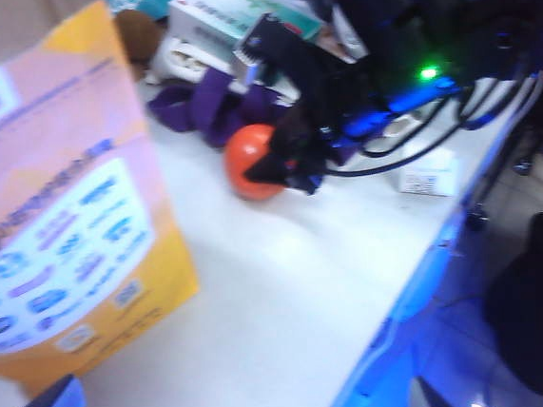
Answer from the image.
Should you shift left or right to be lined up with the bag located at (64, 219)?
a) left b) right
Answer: a
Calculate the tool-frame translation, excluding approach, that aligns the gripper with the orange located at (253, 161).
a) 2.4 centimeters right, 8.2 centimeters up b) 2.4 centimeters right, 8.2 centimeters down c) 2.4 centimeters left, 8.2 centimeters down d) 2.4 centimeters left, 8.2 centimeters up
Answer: c
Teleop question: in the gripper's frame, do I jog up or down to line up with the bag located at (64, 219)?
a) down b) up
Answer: a
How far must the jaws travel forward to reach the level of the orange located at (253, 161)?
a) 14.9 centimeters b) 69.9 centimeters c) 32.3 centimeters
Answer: c
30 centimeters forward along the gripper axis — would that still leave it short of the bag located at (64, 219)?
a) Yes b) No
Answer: b
